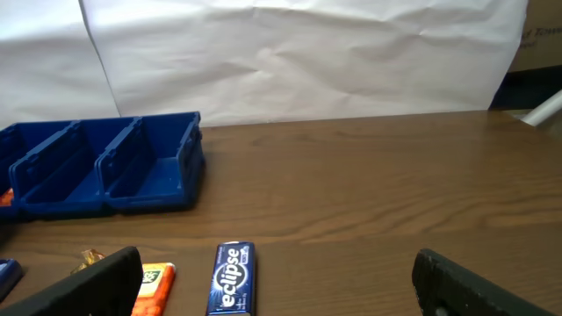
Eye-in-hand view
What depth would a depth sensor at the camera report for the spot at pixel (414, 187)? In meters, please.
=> 0.406 meters
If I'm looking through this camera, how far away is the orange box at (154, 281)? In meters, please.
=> 0.269 meters
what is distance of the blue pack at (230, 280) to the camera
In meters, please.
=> 0.258 meters
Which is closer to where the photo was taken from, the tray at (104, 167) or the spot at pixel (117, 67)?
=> the tray at (104, 167)
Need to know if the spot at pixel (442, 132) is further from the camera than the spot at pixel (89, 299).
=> yes
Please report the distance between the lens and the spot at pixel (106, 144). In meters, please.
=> 0.480 meters
